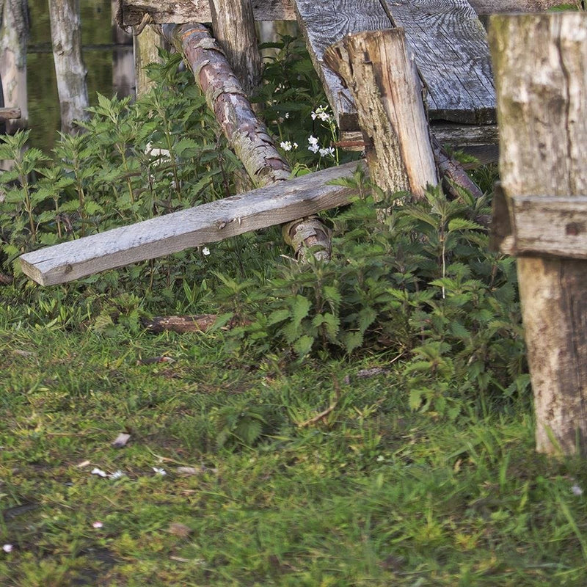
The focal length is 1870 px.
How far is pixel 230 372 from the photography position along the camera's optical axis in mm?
8562

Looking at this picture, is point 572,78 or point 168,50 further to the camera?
point 168,50

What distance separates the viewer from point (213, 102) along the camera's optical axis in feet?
37.8

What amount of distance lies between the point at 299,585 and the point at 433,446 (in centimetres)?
151

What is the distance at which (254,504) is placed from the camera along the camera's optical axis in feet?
20.8

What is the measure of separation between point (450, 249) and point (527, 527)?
112 inches

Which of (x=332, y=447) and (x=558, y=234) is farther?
(x=332, y=447)

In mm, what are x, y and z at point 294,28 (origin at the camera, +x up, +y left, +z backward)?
(2477, -10, -17500)

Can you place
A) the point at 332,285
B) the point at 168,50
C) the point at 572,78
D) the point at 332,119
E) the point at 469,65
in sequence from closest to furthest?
1. the point at 572,78
2. the point at 332,285
3. the point at 469,65
4. the point at 332,119
5. the point at 168,50

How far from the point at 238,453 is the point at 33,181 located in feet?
24.0

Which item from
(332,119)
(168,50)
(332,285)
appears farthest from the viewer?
(168,50)

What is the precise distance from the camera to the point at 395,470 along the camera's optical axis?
6598 millimetres

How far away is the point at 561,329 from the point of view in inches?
240

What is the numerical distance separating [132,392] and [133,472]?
4.48ft

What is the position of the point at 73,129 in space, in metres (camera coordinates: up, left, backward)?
(1.33, 1.78, -15.12)

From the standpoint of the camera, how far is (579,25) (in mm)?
5574

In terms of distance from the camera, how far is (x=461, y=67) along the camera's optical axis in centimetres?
988

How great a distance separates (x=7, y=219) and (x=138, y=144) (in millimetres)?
878

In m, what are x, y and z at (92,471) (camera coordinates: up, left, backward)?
(-0.66, 0.74, -6.91)

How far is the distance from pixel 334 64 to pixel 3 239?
2679mm

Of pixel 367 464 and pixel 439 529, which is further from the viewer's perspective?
pixel 367 464

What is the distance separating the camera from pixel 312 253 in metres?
8.94

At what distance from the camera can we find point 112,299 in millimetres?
9844
